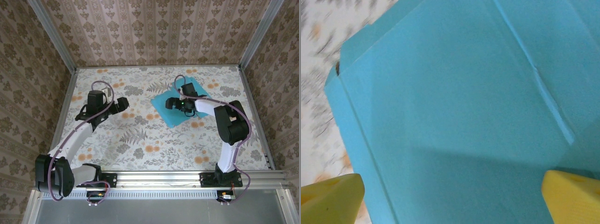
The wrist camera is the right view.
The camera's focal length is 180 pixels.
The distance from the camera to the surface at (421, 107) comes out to 12 cm.
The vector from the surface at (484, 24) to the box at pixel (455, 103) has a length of 5 cm.
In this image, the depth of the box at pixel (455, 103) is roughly 11 cm.
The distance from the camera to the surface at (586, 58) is 9 cm.
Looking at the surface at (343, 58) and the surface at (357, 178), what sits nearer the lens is the surface at (357, 178).
